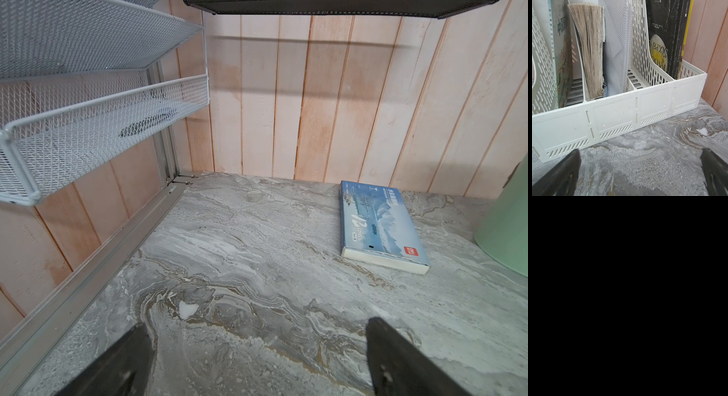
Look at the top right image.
(1) Exercise: find the lateral displacement from the fingertips to the white perforated file organizer at (x=614, y=114). Report lengths in centimeters. Round it.
Solution: left 5
(2) if the hand moves 20 centimetres straight ahead, does it still fall short of the white perforated file organizer at (x=614, y=114)
Solution: no
